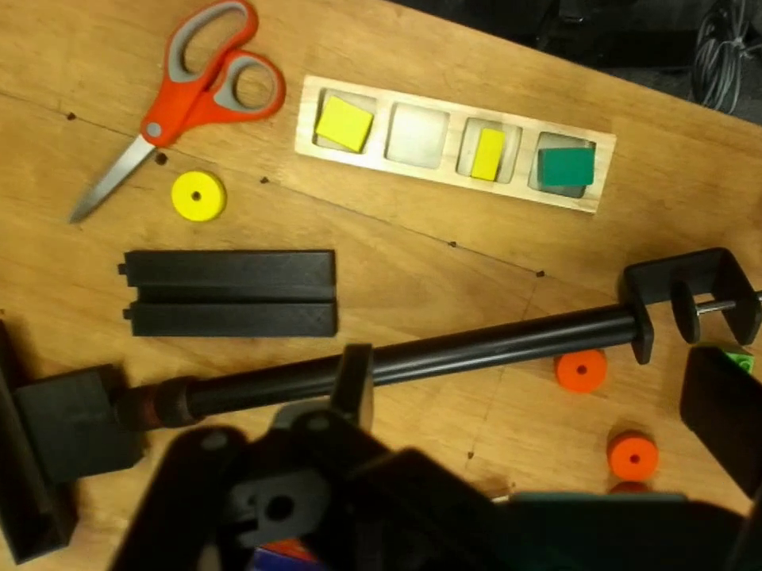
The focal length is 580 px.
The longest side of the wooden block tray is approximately 214 mm.
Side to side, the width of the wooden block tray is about 53 mm.
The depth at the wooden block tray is 406 mm.
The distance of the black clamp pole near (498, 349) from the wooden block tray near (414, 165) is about 141 mm.
